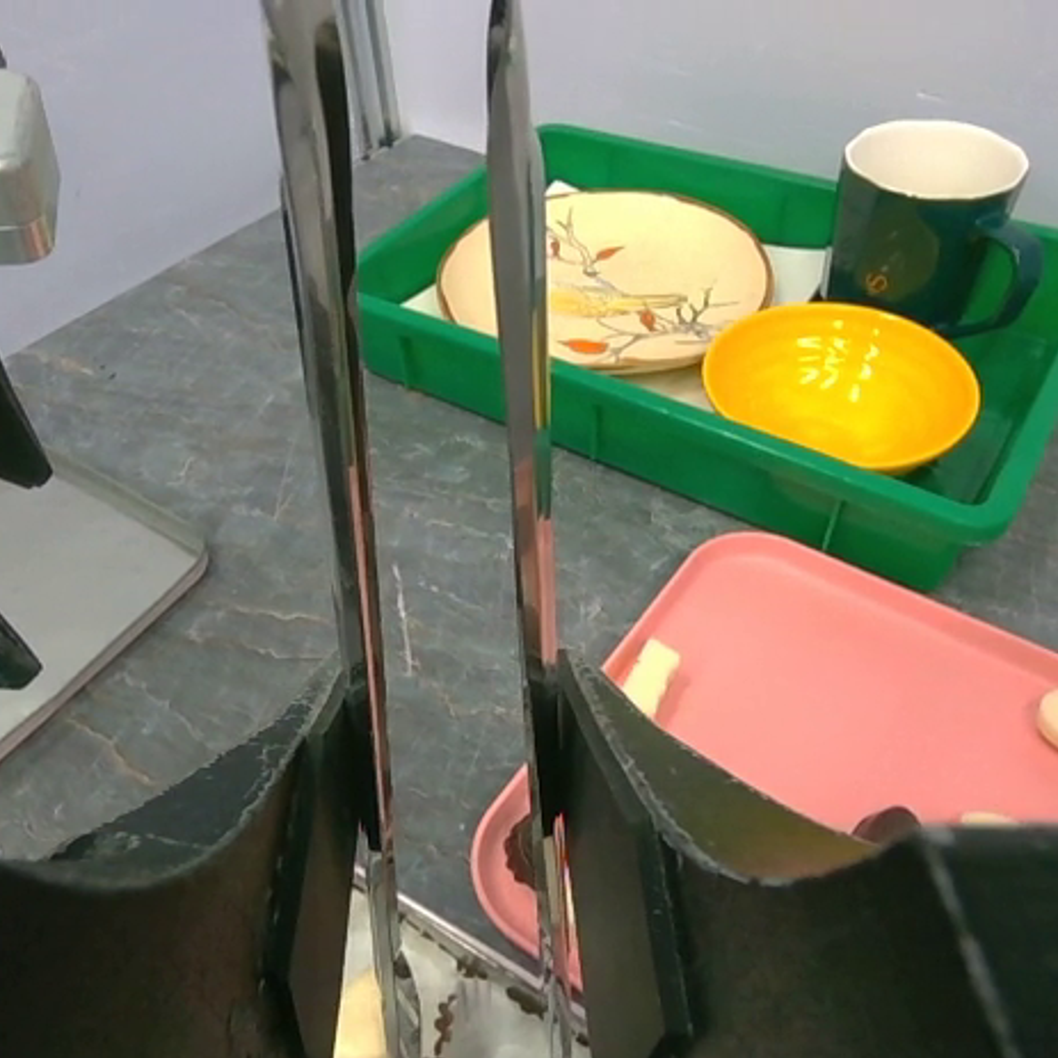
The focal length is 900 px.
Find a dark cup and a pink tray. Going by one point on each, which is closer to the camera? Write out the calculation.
Dark cup: pixel (901, 238), depth ≈ 43.3 cm
Pink tray: pixel (839, 691), depth ≈ 36.8 cm
Compare the depths: 36.8 < 43.3
Closer: pink tray
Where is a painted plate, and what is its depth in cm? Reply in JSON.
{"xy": [652, 273], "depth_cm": 55.4}
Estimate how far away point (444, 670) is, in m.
0.396
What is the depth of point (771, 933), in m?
0.046
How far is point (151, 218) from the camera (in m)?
0.710
